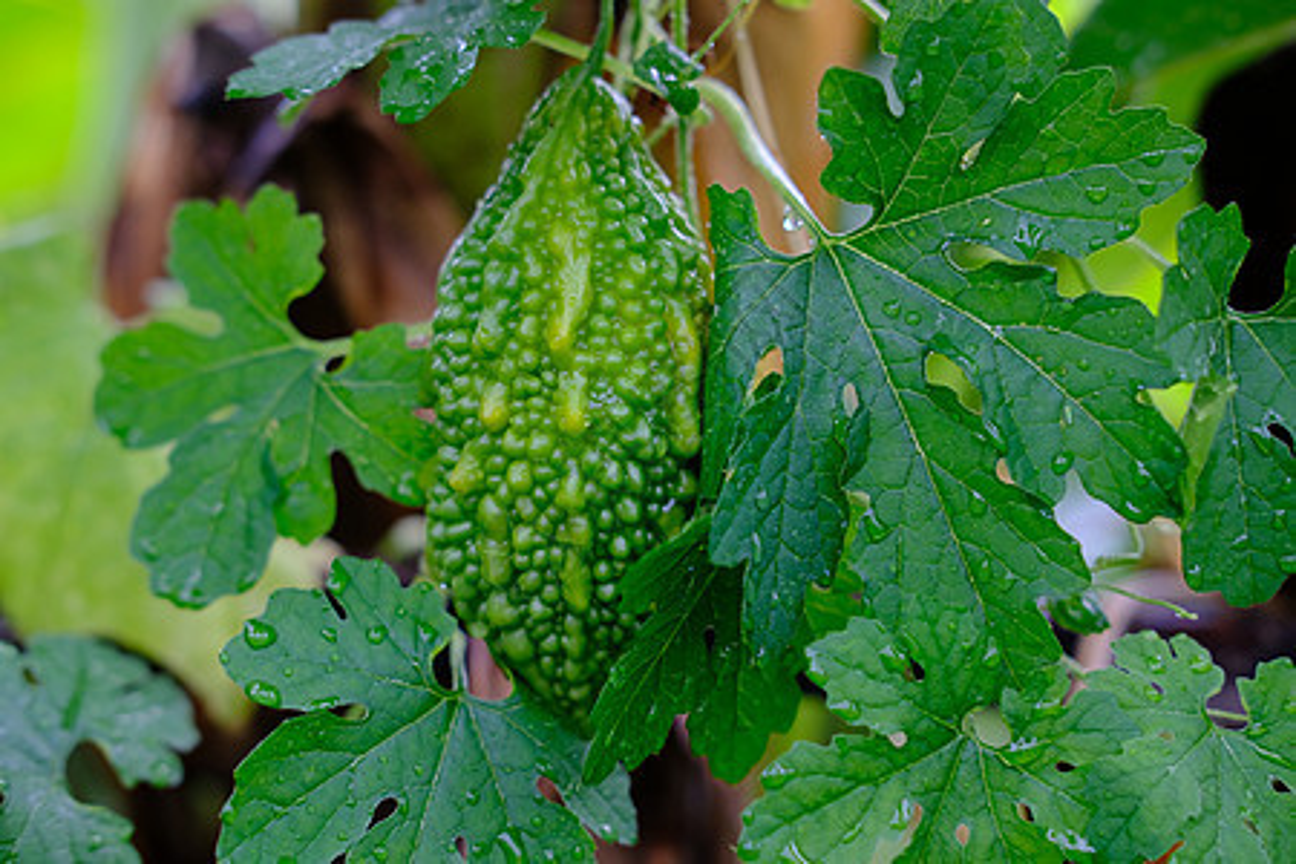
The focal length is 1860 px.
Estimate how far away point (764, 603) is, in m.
0.329
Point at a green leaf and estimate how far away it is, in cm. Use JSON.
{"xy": [254, 404], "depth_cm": 41.1}
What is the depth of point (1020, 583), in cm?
32.9
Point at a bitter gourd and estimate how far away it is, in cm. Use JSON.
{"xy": [563, 390], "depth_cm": 35.8}
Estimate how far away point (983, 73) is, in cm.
33.3
